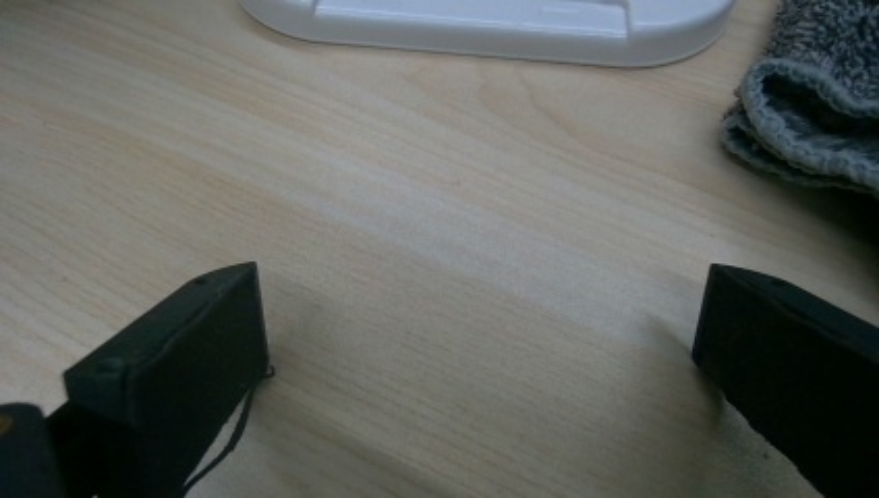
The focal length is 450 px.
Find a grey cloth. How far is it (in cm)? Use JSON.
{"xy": [801, 121], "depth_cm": 10.2}
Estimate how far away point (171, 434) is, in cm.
5.8
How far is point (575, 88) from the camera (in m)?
0.133
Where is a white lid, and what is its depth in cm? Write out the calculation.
Position in the image: (589, 32)
Edges: (287, 33), (720, 33)
Apparent size = 720 - 287 = 433 px
True size ≈ 13.4 cm
Depth = focal length × true size / apparent size = 450 × 13.4 / 433 = 13.9 cm
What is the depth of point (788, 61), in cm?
10.2
